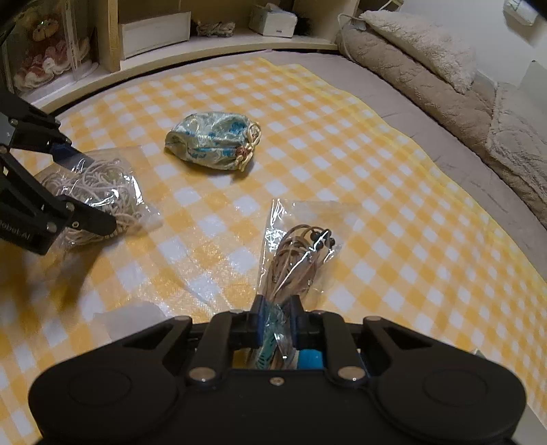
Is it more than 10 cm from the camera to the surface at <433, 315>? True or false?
true

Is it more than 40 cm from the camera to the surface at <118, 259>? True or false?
false

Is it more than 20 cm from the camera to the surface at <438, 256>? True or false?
true

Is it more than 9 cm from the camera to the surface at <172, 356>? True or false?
false

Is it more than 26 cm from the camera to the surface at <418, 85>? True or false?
true

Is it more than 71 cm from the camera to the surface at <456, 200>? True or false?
false

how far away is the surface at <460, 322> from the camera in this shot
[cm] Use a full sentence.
In this image, the depth of the surface at <460, 322> is roughly 20.9 cm.

